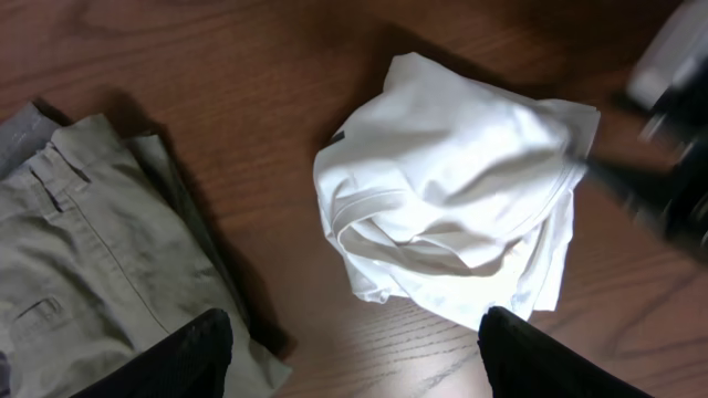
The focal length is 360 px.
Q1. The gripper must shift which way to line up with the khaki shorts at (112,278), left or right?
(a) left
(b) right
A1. (a) left

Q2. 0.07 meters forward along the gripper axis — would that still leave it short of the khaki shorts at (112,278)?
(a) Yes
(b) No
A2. (a) Yes

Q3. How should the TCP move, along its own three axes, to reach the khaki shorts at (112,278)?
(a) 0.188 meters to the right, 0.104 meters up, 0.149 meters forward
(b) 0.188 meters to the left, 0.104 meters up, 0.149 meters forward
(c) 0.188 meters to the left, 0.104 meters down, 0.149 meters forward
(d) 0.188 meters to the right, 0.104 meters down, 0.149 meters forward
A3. (c) 0.188 meters to the left, 0.104 meters down, 0.149 meters forward

